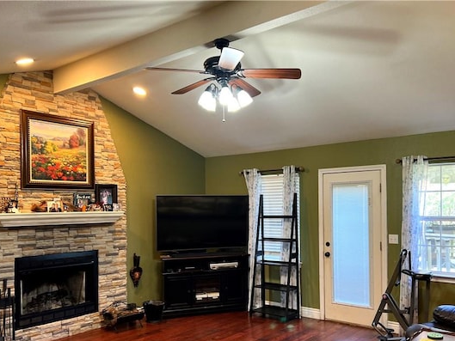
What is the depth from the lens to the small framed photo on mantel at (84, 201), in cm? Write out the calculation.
Edge pixels: (72, 201), (93, 201)
Physical size across the line of sight ≈ 27.1 cm
Apparent size = 93 - 72 = 21 px
Focal length ≈ 390 px
Depth = focal length · physical size / apparent size = 390 · 27.1 / 21 = 503.3 cm
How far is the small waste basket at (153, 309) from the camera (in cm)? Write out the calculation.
Edge pixels: (153, 300), (153, 321)
Physical size across the line of sight ≈ 29.9 cm
Apparent size = 321 - 300 = 21 px
Depth = focal length · physical size / apparent size = 390 · 29.9 / 21 = 555.3 cm
